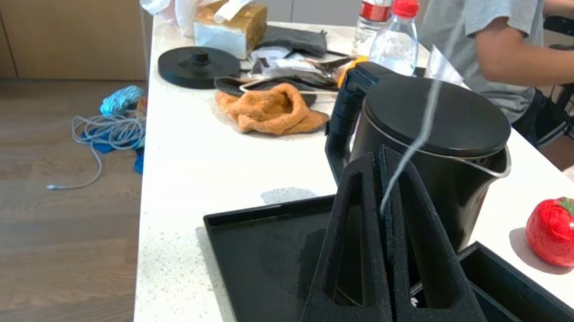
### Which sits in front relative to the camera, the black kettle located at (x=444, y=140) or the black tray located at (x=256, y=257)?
black kettle

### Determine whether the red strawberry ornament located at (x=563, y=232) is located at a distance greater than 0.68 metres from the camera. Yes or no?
No.

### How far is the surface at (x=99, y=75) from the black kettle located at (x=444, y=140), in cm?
256.1

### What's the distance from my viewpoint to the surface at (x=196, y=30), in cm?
86.5

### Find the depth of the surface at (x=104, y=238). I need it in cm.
162.9

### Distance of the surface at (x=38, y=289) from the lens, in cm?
144.4

